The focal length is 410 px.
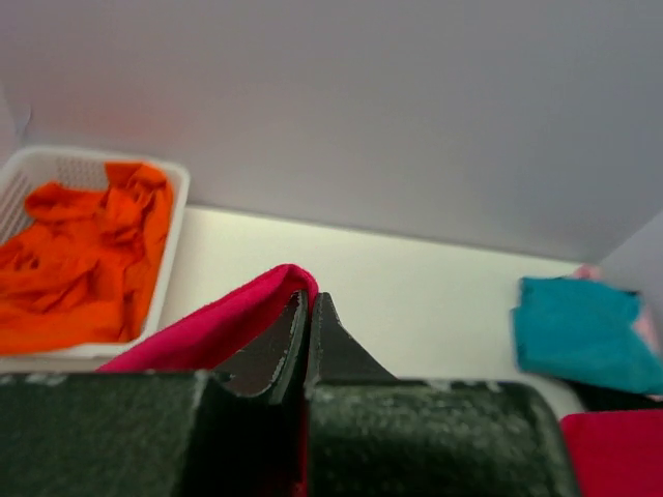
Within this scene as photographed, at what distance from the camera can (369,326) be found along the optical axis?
0.705 m

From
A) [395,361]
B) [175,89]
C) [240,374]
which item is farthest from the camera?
[395,361]

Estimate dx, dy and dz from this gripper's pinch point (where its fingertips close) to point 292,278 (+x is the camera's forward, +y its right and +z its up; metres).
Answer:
(0.003, -0.009, 0.008)

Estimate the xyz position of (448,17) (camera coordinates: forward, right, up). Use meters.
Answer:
(0.517, 0.152, 0.303)

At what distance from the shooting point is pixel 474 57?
0.563m

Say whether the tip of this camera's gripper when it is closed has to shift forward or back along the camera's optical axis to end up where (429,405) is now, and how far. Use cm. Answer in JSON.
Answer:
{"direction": "back", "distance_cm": 11.8}

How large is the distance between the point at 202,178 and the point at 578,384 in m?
0.769

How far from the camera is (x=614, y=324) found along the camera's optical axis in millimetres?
728

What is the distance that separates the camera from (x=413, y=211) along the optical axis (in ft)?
2.682

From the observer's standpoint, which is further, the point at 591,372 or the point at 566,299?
the point at 566,299

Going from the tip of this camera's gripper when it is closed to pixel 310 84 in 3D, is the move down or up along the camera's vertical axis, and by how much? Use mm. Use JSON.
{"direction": "up", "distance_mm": 261}

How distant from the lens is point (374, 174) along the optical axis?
733 millimetres

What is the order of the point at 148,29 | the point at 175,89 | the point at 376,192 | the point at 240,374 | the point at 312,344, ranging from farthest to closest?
the point at 376,192, the point at 175,89, the point at 148,29, the point at 312,344, the point at 240,374

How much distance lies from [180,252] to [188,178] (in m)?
0.128

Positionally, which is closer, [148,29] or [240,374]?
[240,374]

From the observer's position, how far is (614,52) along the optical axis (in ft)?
1.852

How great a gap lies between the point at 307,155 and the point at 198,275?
27.5 cm

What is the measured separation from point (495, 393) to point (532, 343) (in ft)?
2.598

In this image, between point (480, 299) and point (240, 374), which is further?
point (480, 299)

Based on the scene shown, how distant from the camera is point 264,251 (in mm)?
752

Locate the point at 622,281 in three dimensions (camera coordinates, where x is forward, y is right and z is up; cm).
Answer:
(93.6, 68.1, -6.5)

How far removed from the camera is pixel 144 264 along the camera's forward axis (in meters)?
0.610

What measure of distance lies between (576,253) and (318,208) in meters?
0.635

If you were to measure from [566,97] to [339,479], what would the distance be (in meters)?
0.739

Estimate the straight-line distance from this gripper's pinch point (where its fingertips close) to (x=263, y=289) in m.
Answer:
0.020

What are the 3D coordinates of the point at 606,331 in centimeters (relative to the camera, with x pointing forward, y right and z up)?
(71.9, 49.5, -14.0)

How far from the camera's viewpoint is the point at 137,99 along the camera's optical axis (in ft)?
1.962
